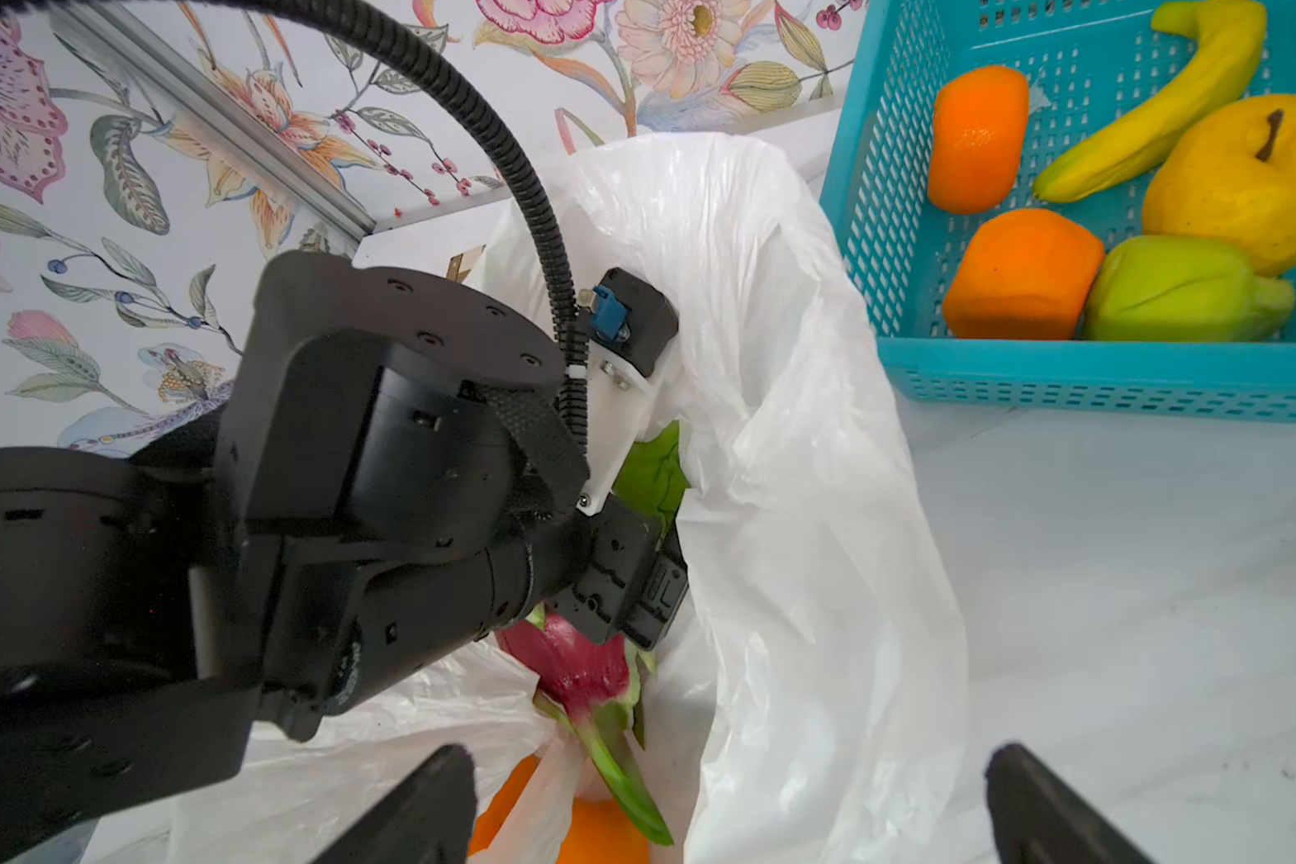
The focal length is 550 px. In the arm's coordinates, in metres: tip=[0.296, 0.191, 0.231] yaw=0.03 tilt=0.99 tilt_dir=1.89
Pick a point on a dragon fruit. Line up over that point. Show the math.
Dragon fruit: at (573, 662)
Going straight down, the gripper lands at: (892, 761)
Error right in the image ≈ -0.151 m
Error up in the image ≈ 0.047 m
Image right, in the arm's axes = (cos(yaw), sin(yaw)) = (cos(0.03), sin(0.03)) = (1.000, 0.030)
Image up, in the arm's axes = (-sin(yaw), cos(yaw)) = (-0.030, 1.000)
Move = error right × image right + error up × image up = -0.151 × (1.000, 0.030) + 0.047 × (-0.030, 1.000) = (-0.152, 0.042) m
Goal = tip + move = (0.296, 0.191) + (-0.152, 0.042) = (0.144, 0.233) m
Length of the move = √((-0.152)² + 0.042²) = 0.158 m
Lined up before moving (within 0.02 m)? 0.158 ≥ 0.02, so no
